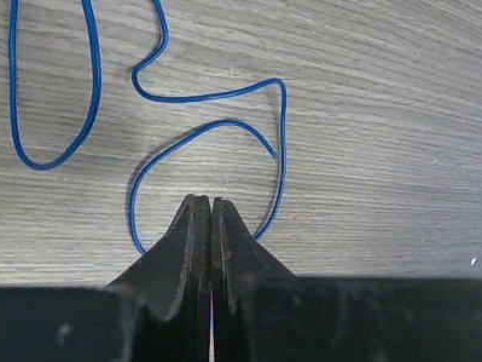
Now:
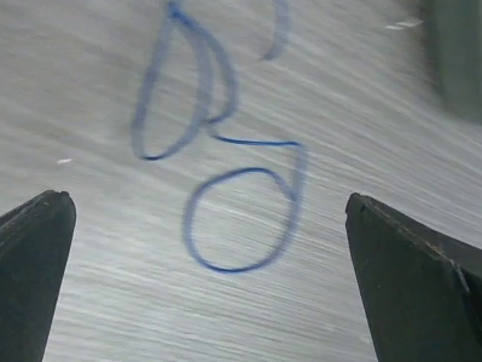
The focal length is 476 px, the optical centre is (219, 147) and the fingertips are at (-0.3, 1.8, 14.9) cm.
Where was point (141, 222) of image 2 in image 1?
[61, 237]
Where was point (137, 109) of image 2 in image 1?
[6, 74]
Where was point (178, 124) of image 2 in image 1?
[81, 82]
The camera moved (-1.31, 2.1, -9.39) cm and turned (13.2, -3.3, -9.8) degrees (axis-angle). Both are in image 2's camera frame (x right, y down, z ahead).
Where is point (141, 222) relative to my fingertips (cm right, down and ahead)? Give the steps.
Same point in image 1: (61, 237)
Lens distortion: small
With the camera's turn undone = (61, 237) rotated by (-13.2, 3.3, 9.8) degrees = (58, 326)
Disparity in y = 326 - 222 = 104 px
Pixels from centre = 326 - 147 = 179 px
Depth = (focal length * move down - pixels from centre * move ahead) / disparity = (476 * 2.1 - 179 * (-9.39)) / 104 = (999.6 - (-1680.81)) / 104 = 2680.41 / 104 = 25.8 cm
Right of the camera = (x - centre x) * depth / focal length = (141 - 219) * 25.8 / 476 = -4.2 cm
Down from the camera = (y - centre y) * depth / focal length = (222 - 147) * 25.8 / 476 = 4.1 cm
Offset = (right, down, depth) - fingertips = (-4.2, 4.1, 25.8) - (-0.3, 1.8, 14.9) = (-3.9, 2.3, 10.9) cm
Between the fingers? no
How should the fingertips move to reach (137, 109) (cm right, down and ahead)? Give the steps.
Same point in image 1: (6, 74)
Lens distortion: small
With the camera's turn undone = (6, 74) rotated by (-13.2, 3.3, 9.8) degrees = (47, 153)
Disparity in x = 47 - 137 = -90 px
Pixels from centre = 47 - 219 = -172 px
Depth = (focal length * move right - pixels from centre * move ahead) / disparity = (476 * (-1.31) - (-172) * (-9.39)) / (-90) = (-623.56 - 1615.08) / (-90) = -2238.64 / (-90) = 24.9 cm
Right of the camera = (x - centre x) * depth / focal length = (137 - 219) * 24.9 / 476 = -4.3 cm
Down from the camera = (y - centre y) * depth / focal length = (109 - 147) * 24.9 / 476 = -2.0 cm
Offset = (right, down, depth) - fingertips = (-4.3, -2.0, 24.9) - (-0.3, 1.8, 14.9) = (-4.0, -3.8, 10.0) cm
Between the fingers? no
